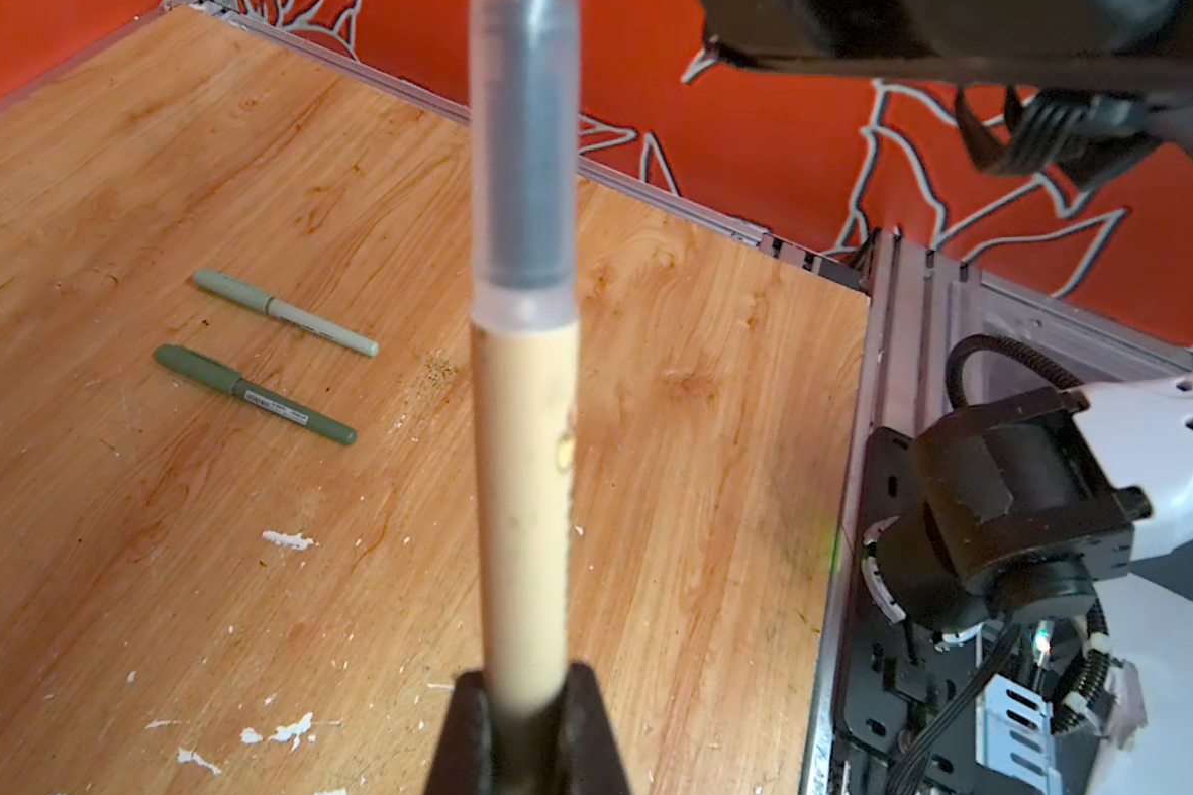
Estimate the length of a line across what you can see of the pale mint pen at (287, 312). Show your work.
Physical span: about 14.3 cm
Edges: (195, 274), (378, 350)
Span in pixels = sqrt((378 - 195)^2 + (350 - 274)^2) = 198 px
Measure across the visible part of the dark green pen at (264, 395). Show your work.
Physical span: about 14.3 cm
Edges: (156, 349), (356, 435)
Span in pixels = sqrt((356 - 156)^2 + (435 - 349)^2) = 218 px
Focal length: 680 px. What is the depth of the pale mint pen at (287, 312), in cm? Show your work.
Distance from the camera = focal length * physical span / span in pixels = 680 * 14.3 / 198 = 49.1 cm
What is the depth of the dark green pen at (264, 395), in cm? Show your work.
Distance from the camera = focal length * physical span / span in pixels = 680 * 14.3 / 218 = 44.6 cm
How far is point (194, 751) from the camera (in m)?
0.320
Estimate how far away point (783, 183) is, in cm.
63.1
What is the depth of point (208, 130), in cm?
58.8
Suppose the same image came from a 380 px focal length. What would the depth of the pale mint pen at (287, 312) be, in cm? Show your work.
Distance from the camera = focal length * physical span / span in pixels = 380 * 14.3 / 198 = 27.4 cm
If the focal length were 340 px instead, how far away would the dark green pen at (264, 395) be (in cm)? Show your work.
Distance from the camera = focal length * physical span / span in pixels = 340 * 14.3 / 218 = 22.3 cm
